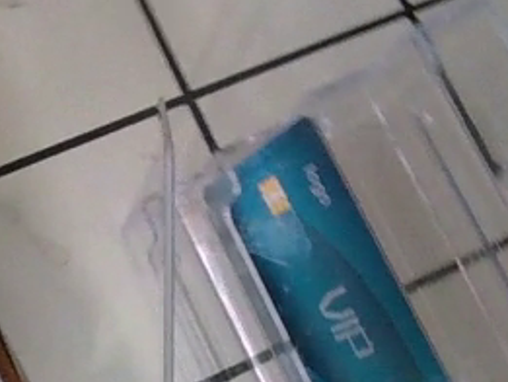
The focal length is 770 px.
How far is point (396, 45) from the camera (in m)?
0.307
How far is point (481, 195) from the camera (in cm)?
29.5
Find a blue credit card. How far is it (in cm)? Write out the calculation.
Location: (349, 318)
Edges: (280, 317), (386, 261)
Span in the image = sqrt((386 - 280)**2 + (317 - 261)**2) = 120 px
Real span ~ 3.7 cm
Depth = focal length * real span / span in the image = 770 * 3.7 / 120 = 23.7 cm
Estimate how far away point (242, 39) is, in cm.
30.1
